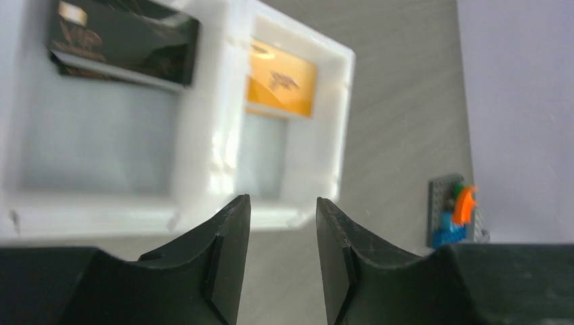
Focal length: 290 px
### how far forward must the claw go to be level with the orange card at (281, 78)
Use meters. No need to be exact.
0.15 m in the pointing direction.

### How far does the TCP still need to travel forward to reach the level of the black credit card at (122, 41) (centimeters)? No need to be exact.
Still 11 cm.

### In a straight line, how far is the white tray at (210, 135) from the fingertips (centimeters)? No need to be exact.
About 8 cm from the white tray at (210, 135).

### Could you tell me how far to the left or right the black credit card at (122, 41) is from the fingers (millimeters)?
About 108 mm to the left.

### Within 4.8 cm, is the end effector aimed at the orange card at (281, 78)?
Yes

